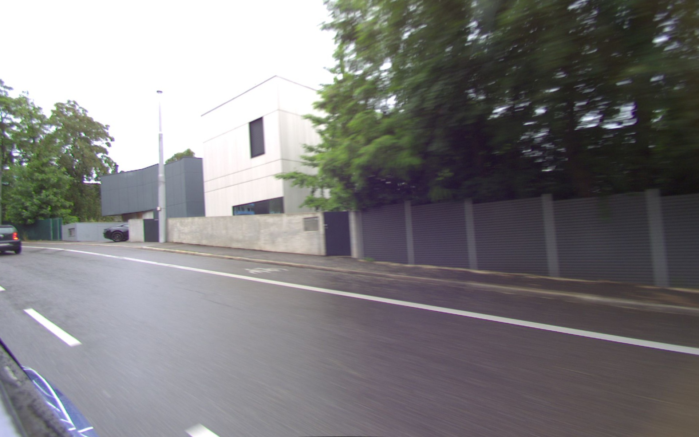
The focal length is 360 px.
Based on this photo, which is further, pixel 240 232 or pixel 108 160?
pixel 108 160

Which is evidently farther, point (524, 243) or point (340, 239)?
point (340, 239)

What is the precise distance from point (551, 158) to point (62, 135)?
49618mm

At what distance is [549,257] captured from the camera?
8079 mm

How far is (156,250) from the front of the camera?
1759 centimetres

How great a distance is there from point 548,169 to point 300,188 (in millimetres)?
10662

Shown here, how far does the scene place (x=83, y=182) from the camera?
39083mm

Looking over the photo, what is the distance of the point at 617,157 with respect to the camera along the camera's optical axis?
23.2 feet

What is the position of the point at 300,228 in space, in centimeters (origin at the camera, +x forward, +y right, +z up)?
(1324, -159, -39)

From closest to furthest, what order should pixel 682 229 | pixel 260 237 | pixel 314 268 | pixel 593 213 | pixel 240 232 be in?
1. pixel 682 229
2. pixel 593 213
3. pixel 314 268
4. pixel 260 237
5. pixel 240 232

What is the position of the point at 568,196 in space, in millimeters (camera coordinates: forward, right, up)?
(8555, 5274, 477)

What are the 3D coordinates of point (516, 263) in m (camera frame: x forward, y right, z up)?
(8.54, 4.05, -1.05)

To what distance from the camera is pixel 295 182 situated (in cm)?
1489

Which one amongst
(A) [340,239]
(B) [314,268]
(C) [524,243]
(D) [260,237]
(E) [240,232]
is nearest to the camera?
(C) [524,243]

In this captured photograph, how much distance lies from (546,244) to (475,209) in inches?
70.1

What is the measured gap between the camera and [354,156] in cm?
927

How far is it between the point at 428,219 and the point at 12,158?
46.5 metres

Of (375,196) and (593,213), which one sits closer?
(593,213)

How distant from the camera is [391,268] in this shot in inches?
382

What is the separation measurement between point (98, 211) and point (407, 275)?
1567 inches

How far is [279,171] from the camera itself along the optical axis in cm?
1657

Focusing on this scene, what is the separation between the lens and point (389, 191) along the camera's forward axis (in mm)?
10783

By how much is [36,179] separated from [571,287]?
132 ft
